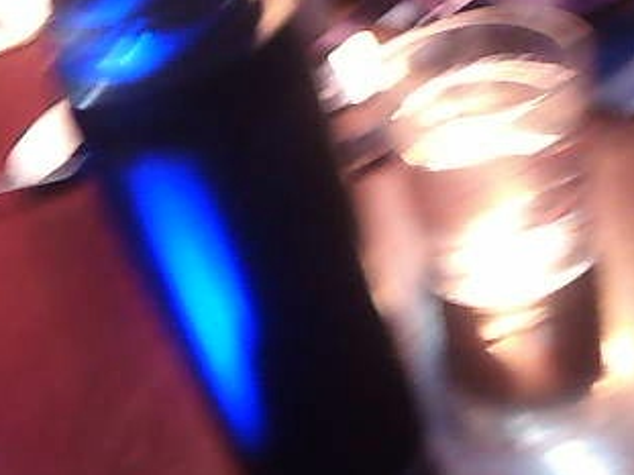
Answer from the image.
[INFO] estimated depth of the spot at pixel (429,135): 12.8 inches
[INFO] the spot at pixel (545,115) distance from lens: 12.6 inches
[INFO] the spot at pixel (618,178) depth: 16.1 inches
